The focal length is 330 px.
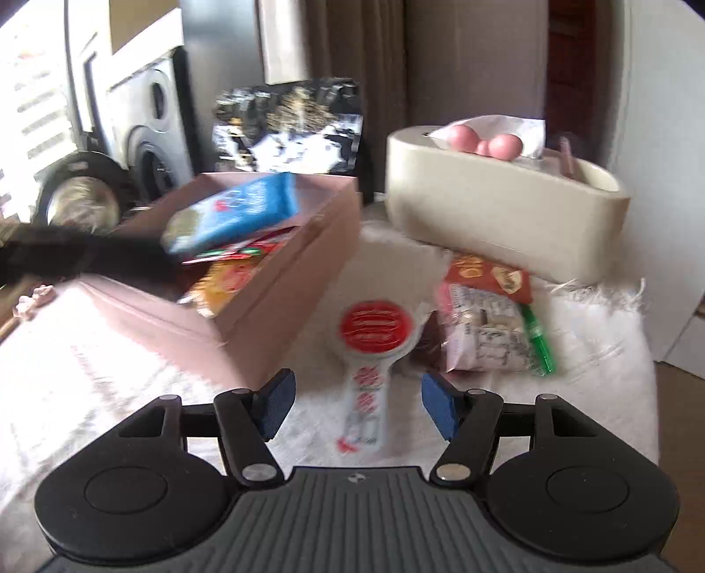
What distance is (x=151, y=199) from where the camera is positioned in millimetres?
1030

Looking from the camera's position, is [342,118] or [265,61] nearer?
[342,118]

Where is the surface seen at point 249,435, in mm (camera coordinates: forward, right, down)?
(69, -25, 32)

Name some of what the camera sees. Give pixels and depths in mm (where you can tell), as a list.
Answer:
- round red label (375, 329): 210 mm
- cream tissue holder (506, 221): 250 mm
- blue packet (247, 211): 249 mm
- pink cardboard box (273, 299): 193 mm
- dark blurred bar (87, 258)

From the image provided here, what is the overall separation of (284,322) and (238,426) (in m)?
0.14

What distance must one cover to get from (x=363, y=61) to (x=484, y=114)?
0.968 feet

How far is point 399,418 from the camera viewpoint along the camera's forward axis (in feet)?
0.58

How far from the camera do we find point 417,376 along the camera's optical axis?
0.20 metres

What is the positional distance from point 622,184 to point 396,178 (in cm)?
22.2

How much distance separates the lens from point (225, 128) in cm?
37.9

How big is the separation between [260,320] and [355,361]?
6.0cm

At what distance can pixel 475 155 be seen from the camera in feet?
0.77

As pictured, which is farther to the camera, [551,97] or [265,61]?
[551,97]

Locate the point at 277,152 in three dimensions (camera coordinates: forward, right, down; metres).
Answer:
(0.359, -0.096, -0.174)

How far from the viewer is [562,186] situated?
0.676ft

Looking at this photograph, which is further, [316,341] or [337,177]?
[337,177]

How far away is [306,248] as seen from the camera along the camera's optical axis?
0.22 m

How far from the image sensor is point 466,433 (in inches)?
2.81
